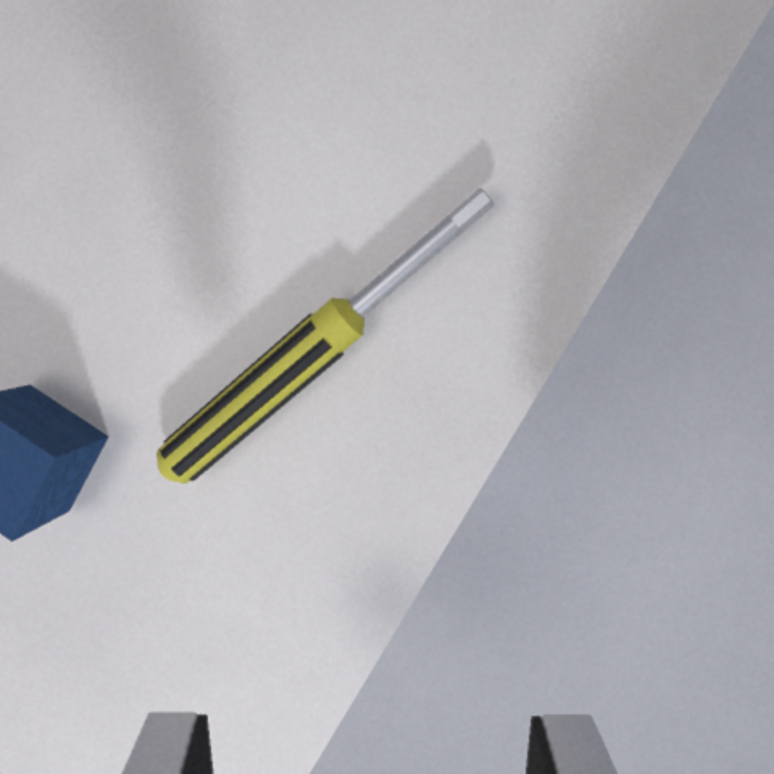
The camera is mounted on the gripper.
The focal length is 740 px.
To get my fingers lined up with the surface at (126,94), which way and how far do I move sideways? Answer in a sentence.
That's 2.6 inches left.
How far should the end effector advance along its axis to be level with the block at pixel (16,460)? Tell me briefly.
2.4 inches ahead.
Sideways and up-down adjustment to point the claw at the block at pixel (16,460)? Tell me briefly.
3.6 inches left and 1.2 inches up, roughly.
